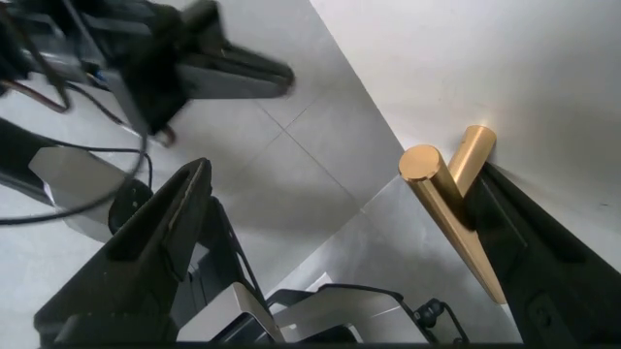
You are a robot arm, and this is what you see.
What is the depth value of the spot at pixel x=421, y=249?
From where the picture was taken, the spot at pixel x=421, y=249 is about 0.78 m away.
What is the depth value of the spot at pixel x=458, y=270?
From where the picture was taken, the spot at pixel x=458, y=270 is about 0.71 m away.
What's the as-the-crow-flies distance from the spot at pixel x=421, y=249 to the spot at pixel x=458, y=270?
Between the spot at pixel x=421, y=249 and the spot at pixel x=458, y=270, the distance is 0.10 m.
